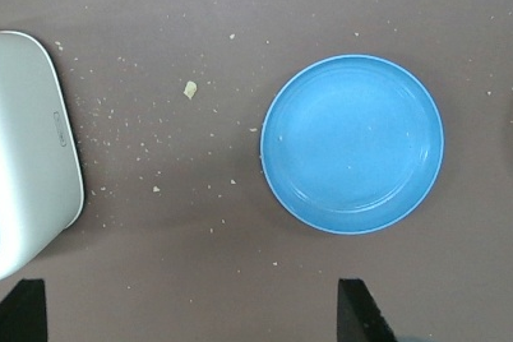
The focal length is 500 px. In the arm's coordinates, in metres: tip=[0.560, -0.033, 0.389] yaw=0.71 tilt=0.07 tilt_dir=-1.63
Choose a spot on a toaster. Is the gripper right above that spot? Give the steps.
Toaster: pixel (23, 135)
Where the gripper would land: (232, 109)
Error right in the picture ≈ -0.181 m
Error up in the picture ≈ -0.002 m
Picture right, in the arm's axes = (cos(yaw), sin(yaw)) = (cos(0.71), sin(0.71)) = (0.758, 0.652)
Picture up, in the arm's axes = (-sin(yaw), cos(yaw)) = (-0.652, 0.758)
Move = error right · picture right + error up · picture up = -0.181 · (0.758, 0.652) + (-0.002) · (-0.652, 0.758) = (-0.136, -0.120) m
Target = tip + move = (0.560, -0.033) + (-0.136, -0.120) = (0.424, -0.153) m
Length of the move = √((-0.136)² + (-0.120)²) = 0.181 m
Lined up (within 0.02 m)? 0.181 ≥ 0.02, so no
